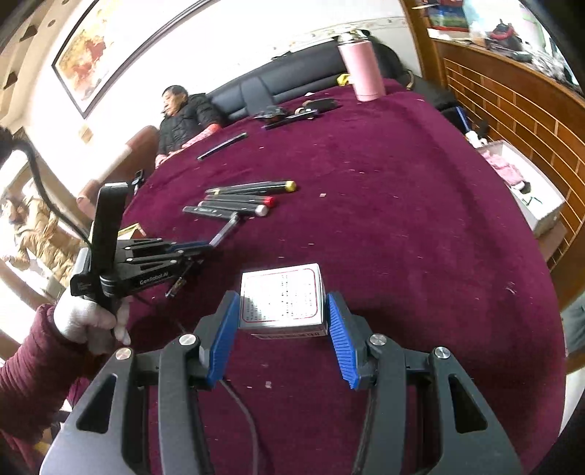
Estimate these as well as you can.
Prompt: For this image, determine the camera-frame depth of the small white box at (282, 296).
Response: roughly 115 millimetres

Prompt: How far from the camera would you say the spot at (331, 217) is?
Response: roughly 239 millimetres

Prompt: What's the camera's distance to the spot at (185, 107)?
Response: roughly 1161 millimetres

